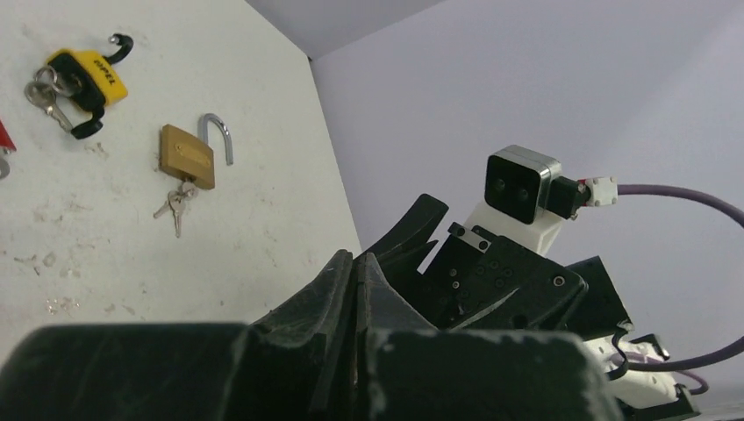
Is the padlock at pixel column 187, row 153 more than 40 millimeters wide, edge to edge? Write 1 for yes and 0 for no. -> 1
Nearer to camera: the key at pixel column 39, row 92, or the padlock at pixel column 187, row 153? -> key
